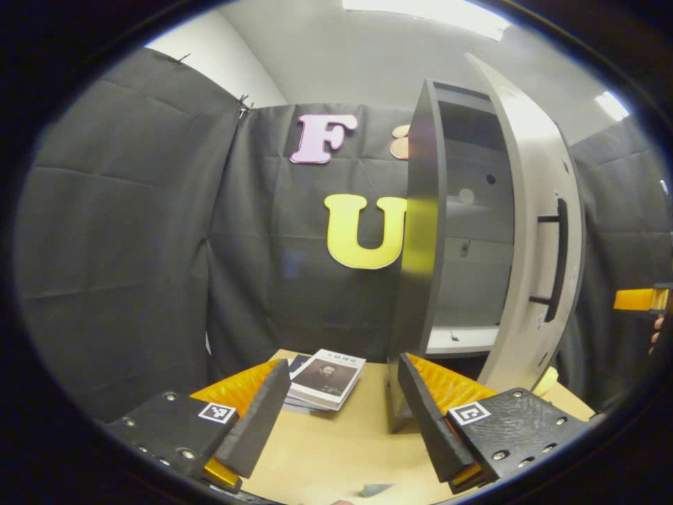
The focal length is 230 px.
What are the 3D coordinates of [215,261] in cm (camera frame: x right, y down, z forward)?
(-53.6, 4.3, 89.4)

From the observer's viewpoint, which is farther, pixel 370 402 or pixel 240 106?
pixel 240 106

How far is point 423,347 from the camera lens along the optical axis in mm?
337

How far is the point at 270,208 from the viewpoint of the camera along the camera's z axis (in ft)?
2.91

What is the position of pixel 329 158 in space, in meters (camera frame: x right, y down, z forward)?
(-0.034, -0.447, 0.870)

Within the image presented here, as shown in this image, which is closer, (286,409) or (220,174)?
(286,409)

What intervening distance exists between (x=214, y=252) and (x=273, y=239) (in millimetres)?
303

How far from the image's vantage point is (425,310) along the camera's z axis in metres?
0.35

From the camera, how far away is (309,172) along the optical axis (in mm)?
869

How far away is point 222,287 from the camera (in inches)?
34.44

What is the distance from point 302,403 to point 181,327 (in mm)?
668

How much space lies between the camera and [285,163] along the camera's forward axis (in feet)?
2.90

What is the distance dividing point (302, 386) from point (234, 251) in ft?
2.18

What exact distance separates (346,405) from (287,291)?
529 millimetres

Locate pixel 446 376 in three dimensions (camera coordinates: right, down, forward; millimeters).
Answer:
(65, 84, 102)

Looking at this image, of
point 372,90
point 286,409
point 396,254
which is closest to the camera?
point 286,409

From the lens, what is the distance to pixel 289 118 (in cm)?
88.8

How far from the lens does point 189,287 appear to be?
81.9 centimetres

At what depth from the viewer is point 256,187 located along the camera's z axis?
0.90m

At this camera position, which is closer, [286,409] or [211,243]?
[286,409]

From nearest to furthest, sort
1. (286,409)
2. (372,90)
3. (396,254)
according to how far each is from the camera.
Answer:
(286,409) → (396,254) → (372,90)

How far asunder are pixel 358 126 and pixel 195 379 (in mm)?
1566

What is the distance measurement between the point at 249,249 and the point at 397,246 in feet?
1.91
